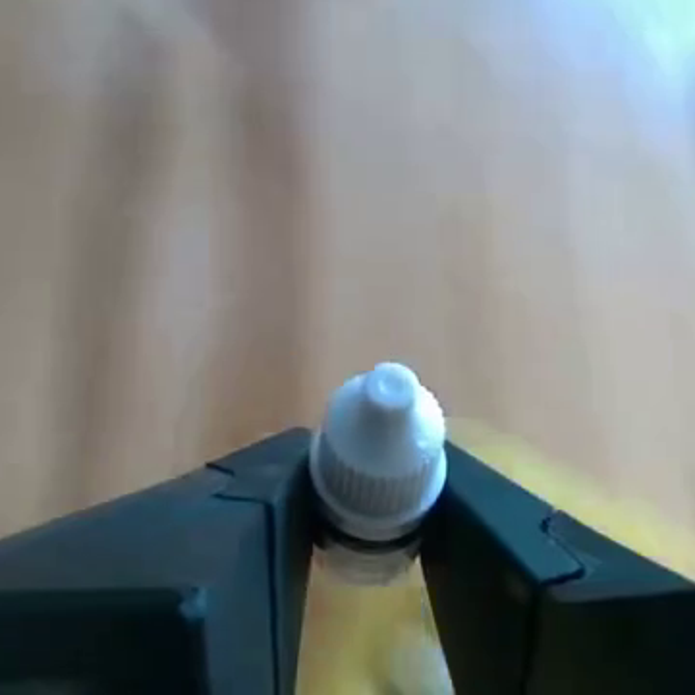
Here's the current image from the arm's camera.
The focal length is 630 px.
How far are the fingers' ends from the food coloring bottle at (383, 448)? [cm] Round it. Answer in JSON.
=> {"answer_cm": 3}
